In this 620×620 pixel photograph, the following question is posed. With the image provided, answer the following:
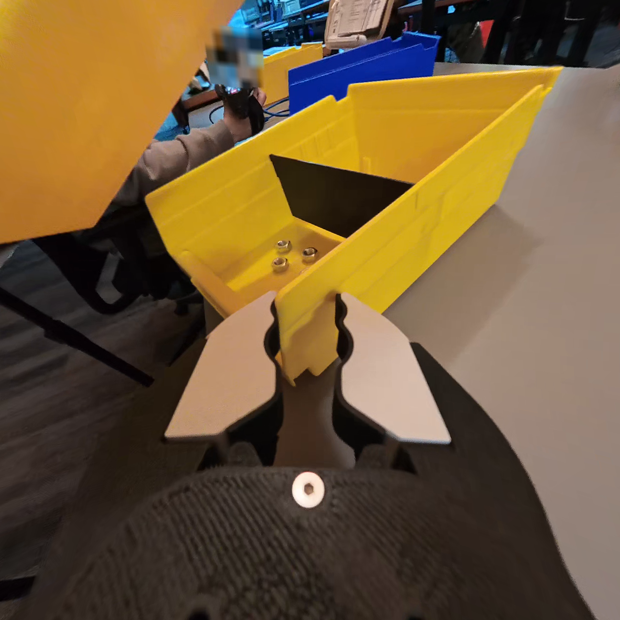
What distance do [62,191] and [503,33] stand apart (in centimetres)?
274.8

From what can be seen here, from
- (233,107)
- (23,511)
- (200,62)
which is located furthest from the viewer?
(23,511)

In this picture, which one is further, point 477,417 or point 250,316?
point 250,316

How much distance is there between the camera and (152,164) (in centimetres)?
53.7

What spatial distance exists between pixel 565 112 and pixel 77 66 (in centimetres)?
55.2

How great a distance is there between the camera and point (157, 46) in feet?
0.408

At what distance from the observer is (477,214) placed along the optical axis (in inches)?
9.55

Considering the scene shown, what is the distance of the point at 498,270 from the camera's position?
219mm

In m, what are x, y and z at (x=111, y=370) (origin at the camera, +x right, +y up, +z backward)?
(-0.963, -0.293, -1.261)

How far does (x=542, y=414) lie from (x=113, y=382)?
151.3cm

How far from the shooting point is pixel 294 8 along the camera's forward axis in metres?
4.455

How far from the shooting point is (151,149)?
21.30 inches

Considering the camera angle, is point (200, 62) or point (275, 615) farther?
point (200, 62)

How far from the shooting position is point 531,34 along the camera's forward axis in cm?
146.9

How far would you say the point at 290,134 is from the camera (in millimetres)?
288

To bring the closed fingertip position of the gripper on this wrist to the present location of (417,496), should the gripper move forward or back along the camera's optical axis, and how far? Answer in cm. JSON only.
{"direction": "back", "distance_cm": 9.6}

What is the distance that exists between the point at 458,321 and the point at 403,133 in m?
0.232

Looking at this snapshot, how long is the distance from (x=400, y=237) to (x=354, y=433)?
0.420ft

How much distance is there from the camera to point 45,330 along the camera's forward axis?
54.0cm

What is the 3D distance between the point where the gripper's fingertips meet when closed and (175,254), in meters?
0.184

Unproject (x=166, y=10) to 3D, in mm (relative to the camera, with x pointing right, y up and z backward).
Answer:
(-62, 130, -113)

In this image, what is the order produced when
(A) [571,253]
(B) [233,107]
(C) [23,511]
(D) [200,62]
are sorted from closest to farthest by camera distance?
(D) [200,62] → (A) [571,253] → (B) [233,107] → (C) [23,511]

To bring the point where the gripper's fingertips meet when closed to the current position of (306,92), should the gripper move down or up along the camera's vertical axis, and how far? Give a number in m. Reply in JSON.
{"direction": "up", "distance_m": 0.403}

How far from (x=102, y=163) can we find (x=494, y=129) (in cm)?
24.3

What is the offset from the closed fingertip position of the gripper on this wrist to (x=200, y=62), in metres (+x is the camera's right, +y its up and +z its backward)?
(-0.077, 0.167, -0.038)

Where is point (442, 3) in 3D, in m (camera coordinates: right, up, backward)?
(0.865, 1.997, -1.694)
